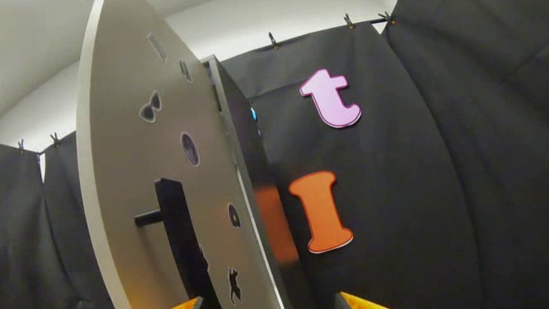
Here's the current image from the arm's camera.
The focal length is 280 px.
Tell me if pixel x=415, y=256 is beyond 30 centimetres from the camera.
yes

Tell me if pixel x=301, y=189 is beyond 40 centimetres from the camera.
yes

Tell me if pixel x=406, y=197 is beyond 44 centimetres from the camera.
yes

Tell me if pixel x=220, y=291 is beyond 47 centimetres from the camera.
no

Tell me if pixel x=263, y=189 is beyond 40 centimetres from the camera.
yes

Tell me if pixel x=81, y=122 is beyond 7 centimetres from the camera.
yes

